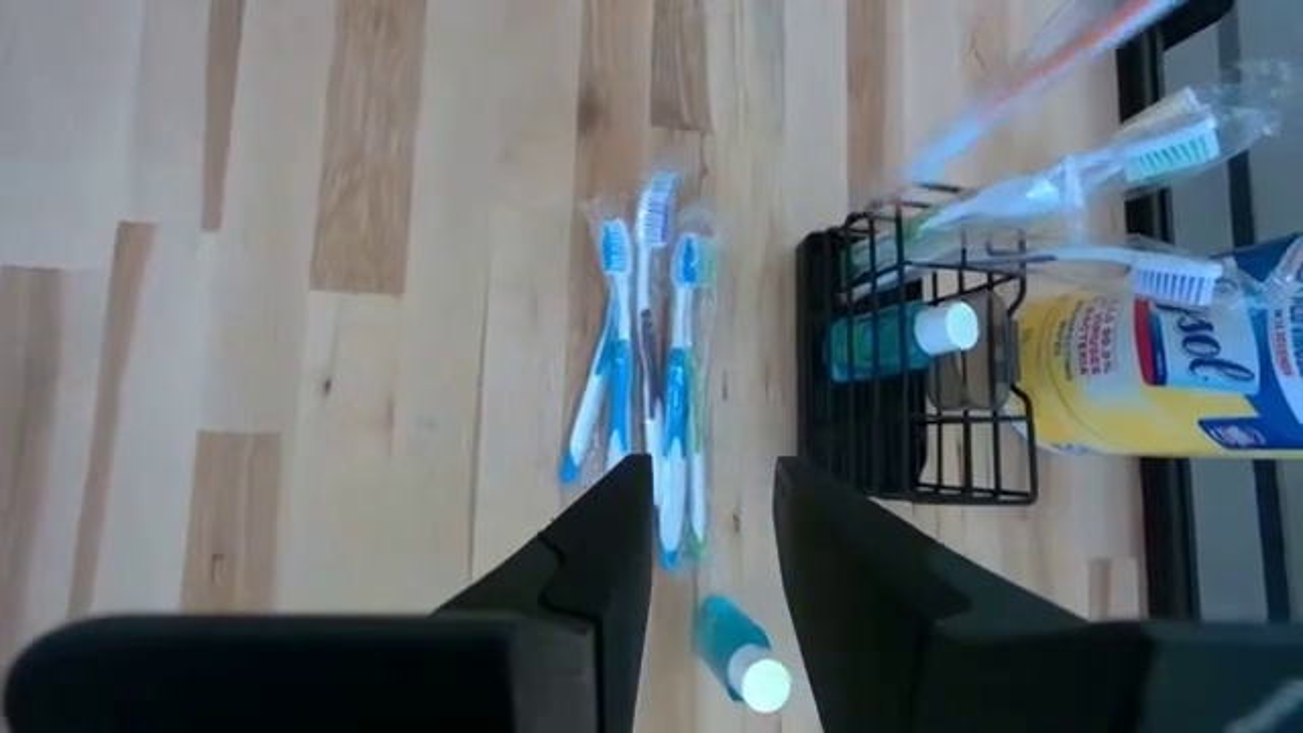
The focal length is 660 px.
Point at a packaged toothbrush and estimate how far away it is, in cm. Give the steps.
Pixel: (695, 257)
Opposite edges: (680, 569), (698, 203)
Size in pixels = sqrt((698 - 680)^2 + (569 - 203)^2) = 366 px
Actual size ≈ 21.2 cm
Depth = focal length * actual size / size in pixels = 660 * 21.2 / 366 = 38.2 cm
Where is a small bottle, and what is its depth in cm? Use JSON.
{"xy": [729, 640], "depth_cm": 31.5}
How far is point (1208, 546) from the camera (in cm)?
45.3
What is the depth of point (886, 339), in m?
0.343
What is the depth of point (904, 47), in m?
0.446
